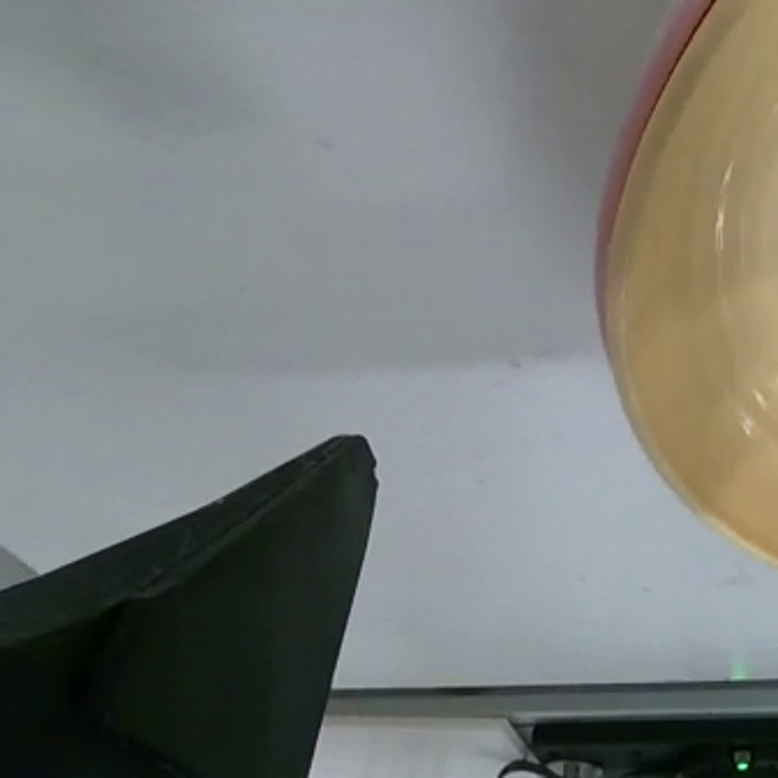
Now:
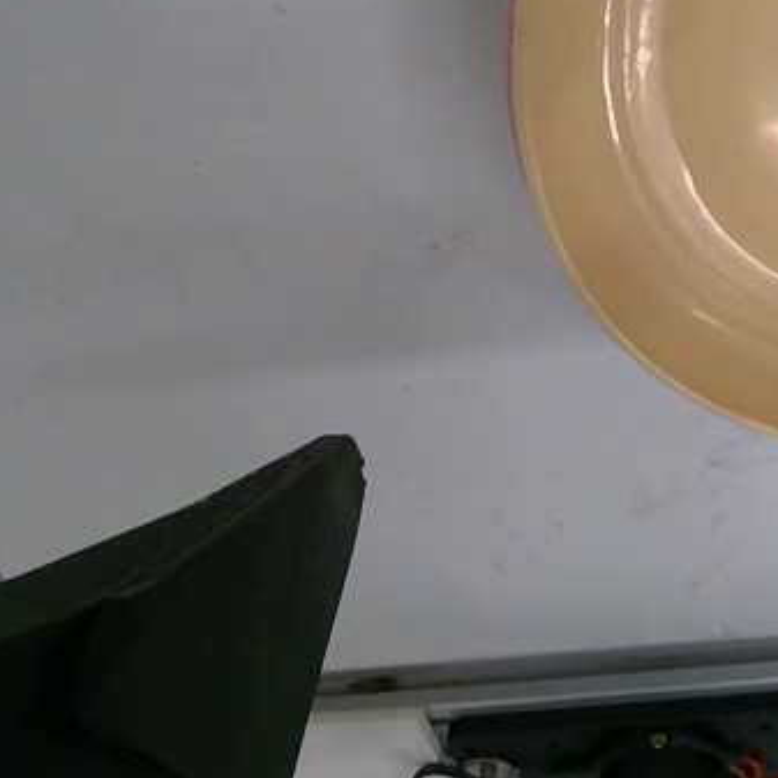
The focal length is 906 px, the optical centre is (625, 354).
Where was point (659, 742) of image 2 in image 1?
[742, 760]
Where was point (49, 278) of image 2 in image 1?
[99, 399]
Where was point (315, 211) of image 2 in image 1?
[376, 346]
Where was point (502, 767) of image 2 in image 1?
[585, 768]
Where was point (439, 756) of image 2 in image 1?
[523, 754]
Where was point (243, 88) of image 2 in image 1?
[287, 237]
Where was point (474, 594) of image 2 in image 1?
[557, 644]
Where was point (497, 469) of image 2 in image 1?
[581, 555]
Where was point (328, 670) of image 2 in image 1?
[413, 691]
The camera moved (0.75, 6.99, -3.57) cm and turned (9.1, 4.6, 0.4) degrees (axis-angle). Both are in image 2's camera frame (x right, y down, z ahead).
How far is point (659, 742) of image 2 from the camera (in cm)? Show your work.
In image 1: (742, 760)
Lens distortion: small
With the camera's turn undone = (742, 760) rotated by (-9.1, -4.6, -0.4) degrees = (679, 943)
Shift in y = 943 - 742 = 201 px
Pixels from centre = 943 - 354 = 589 px
Depth = (focal length * move down - pixels from centre * move ahead) / shift = (906 * 6.99 - 589 * (-3.57)) / 201 = (6332.94 - (-2102.73)) / 201 = 8435.67 / 201 = 42.0 cm
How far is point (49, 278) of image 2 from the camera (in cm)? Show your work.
In image 1: (99, 399)
Lens distortion: small
With the camera's turn undone = (99, 399) rotated by (-9.1, -4.6, -0.4) degrees = (-16, 556)
Shift in y = 556 - 278 = 278 px
Pixels from centre = 556 - 354 = 202 px
Depth = (focal length * move down - pixels from centre * move ahead) / shift = (906 * 6.99 - 202 * (-3.57)) / 278 = (6332.94 - (-721.14)) / 278 = 7054.08 / 278 = 25.4 cm
